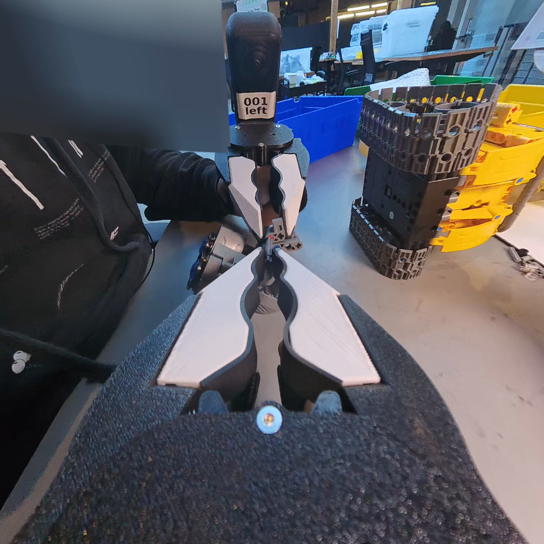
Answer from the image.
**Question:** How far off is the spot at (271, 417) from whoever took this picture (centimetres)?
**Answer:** 5.3 centimetres

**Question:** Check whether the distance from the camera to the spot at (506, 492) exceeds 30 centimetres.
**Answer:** no

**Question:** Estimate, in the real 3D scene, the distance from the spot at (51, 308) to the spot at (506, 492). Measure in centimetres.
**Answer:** 32.0 centimetres

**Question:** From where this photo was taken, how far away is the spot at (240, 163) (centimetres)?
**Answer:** 21.8 centimetres

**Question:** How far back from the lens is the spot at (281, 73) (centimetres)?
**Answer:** 238.0 centimetres

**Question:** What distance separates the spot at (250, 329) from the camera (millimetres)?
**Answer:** 79 millimetres

